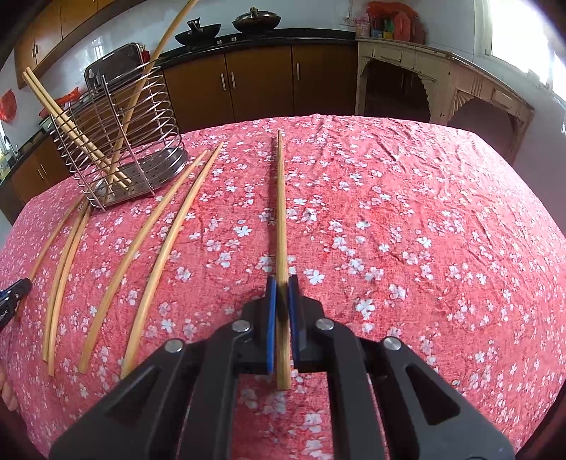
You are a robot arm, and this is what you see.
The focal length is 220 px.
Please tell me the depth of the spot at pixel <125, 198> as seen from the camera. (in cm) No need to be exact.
Approx. 19 cm.
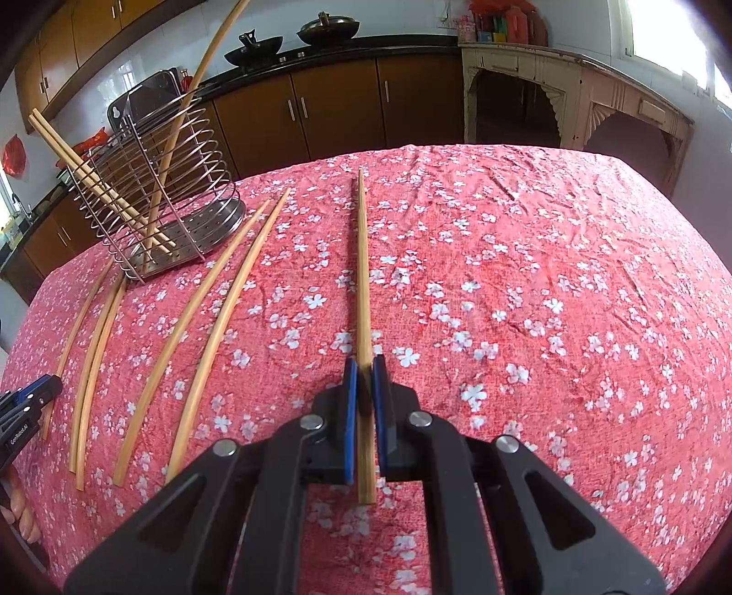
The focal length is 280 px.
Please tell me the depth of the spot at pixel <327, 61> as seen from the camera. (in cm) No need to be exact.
Approx. 88 cm.
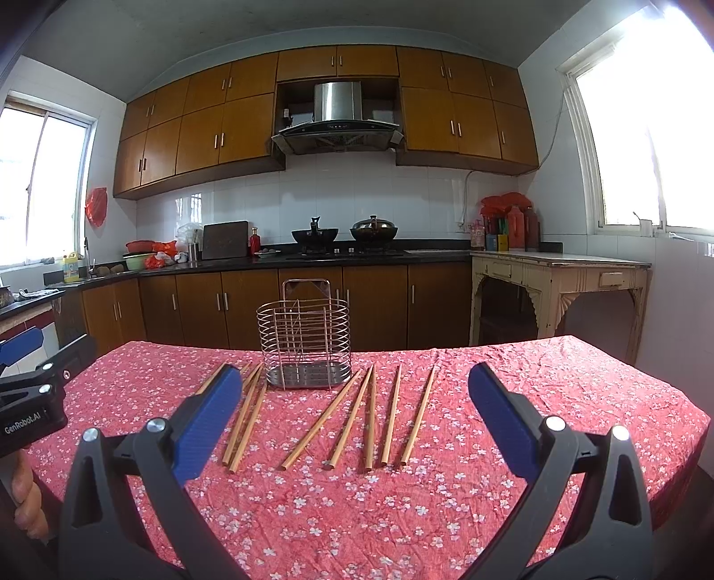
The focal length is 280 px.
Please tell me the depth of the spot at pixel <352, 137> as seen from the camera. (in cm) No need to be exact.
Approx. 167 cm.
